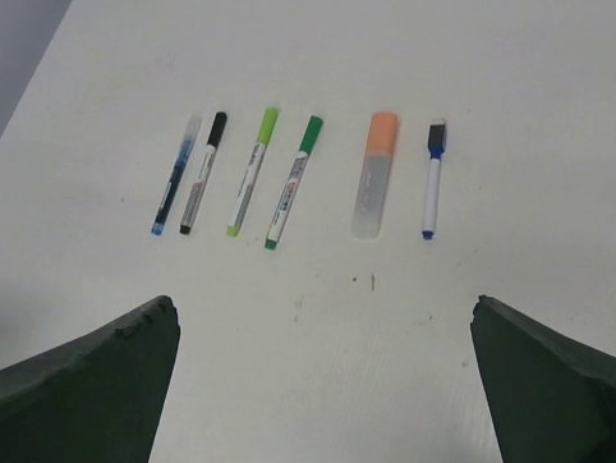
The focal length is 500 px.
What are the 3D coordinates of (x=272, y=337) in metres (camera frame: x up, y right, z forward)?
(-0.091, -0.030, 0.429)

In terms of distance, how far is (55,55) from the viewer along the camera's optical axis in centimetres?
75.8

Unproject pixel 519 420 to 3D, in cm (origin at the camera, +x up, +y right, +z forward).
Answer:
(-4.3, 4.8, 10.9)

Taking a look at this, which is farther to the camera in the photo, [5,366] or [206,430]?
[5,366]

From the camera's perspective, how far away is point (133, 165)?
59.1 cm

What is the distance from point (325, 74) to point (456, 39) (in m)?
0.135

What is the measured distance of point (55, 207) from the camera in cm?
62.1

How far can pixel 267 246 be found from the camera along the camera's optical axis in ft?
1.516

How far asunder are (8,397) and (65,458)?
18 millimetres

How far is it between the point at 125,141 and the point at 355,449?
0.449 m

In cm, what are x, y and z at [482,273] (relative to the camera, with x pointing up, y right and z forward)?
(-3.2, 13.4, 37.6)

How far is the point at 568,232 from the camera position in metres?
0.361

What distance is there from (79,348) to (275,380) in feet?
1.077

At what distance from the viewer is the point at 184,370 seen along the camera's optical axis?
45.4cm

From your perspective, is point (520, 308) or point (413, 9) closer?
point (520, 308)

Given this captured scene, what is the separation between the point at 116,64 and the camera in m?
0.685

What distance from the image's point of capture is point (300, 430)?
0.387 m

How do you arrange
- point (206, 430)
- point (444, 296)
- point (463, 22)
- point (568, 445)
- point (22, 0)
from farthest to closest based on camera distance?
1. point (22, 0)
2. point (463, 22)
3. point (206, 430)
4. point (444, 296)
5. point (568, 445)

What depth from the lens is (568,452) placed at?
0.285 ft

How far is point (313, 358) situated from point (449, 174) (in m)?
0.192

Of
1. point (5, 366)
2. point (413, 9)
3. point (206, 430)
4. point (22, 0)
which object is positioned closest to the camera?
point (206, 430)

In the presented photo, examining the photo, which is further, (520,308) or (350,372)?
(350,372)

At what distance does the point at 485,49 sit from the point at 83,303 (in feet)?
1.573
